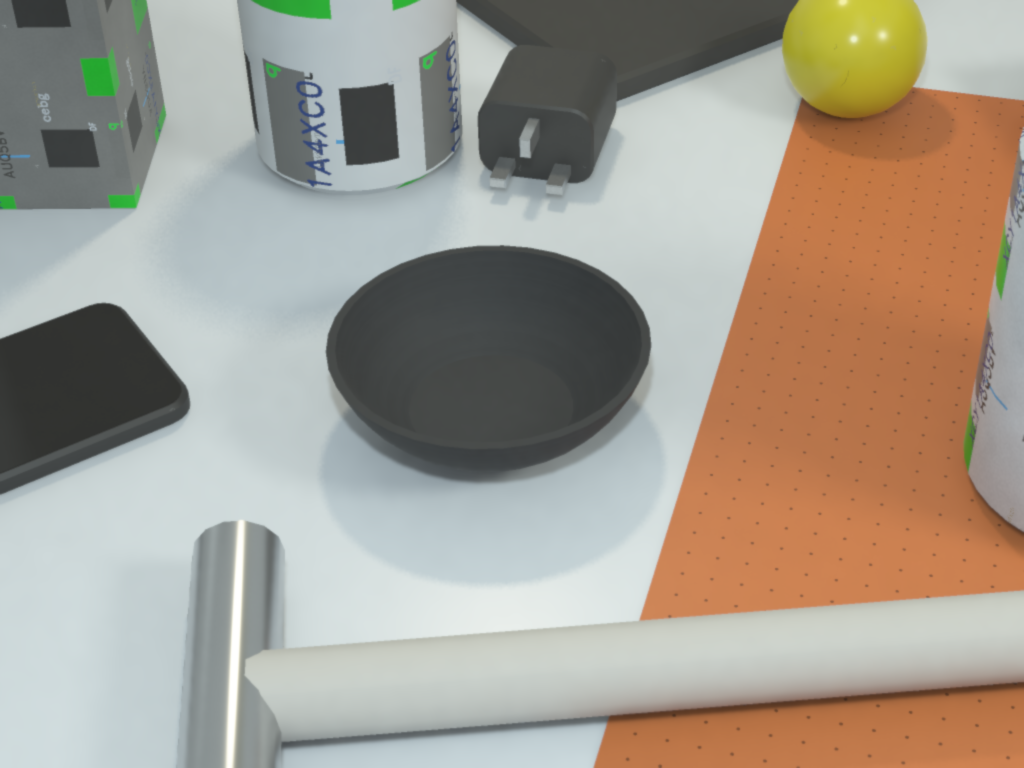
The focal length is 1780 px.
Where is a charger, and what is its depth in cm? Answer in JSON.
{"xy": [547, 116], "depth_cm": 67.1}
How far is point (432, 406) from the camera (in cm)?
58.3
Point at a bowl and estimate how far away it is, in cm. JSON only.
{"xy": [488, 355], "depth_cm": 60.3}
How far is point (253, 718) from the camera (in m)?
0.459
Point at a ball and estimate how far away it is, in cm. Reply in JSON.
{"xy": [854, 53], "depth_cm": 68.0}
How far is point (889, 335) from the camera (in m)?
0.611
